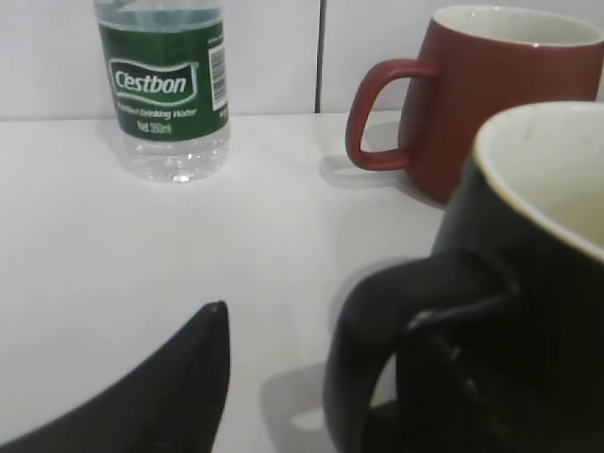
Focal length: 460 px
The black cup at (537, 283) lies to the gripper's right.
